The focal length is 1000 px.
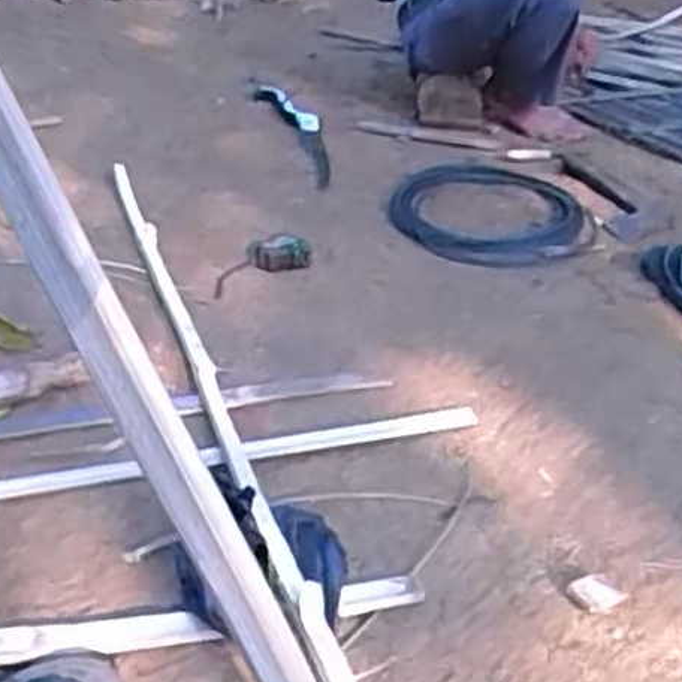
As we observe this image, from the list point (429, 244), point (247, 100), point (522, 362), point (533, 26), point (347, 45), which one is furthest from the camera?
point (347, 45)

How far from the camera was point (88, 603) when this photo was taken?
38.00 inches

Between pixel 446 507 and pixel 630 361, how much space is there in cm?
39.9

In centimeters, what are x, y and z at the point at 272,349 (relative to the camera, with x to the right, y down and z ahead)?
(-9.6, 1.1, 142.2)

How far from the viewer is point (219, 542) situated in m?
0.39

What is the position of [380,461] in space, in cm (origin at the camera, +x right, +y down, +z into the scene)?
(4.6, 14.0, 117.0)

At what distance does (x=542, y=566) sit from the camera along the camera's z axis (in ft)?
3.29

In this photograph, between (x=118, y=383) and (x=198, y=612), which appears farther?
(x=198, y=612)

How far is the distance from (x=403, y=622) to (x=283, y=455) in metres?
0.30

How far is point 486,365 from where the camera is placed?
133.1cm

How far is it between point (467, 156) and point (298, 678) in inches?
68.83

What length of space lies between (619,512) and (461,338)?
0.41 meters

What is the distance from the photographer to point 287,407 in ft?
4.15

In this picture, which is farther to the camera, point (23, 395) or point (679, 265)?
point (679, 265)

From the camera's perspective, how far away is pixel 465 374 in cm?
131.3

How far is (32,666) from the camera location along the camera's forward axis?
2.886ft

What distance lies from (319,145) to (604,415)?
1.07 meters

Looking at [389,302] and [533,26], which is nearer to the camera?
[389,302]

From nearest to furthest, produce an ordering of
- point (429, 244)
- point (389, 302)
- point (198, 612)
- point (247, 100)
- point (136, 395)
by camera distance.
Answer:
point (136, 395), point (198, 612), point (389, 302), point (429, 244), point (247, 100)

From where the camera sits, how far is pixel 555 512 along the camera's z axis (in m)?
1.06

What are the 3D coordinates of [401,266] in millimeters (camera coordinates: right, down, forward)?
(98, -120, 1617)

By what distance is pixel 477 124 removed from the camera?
207.0 centimetres

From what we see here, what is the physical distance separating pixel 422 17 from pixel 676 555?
4.770 feet
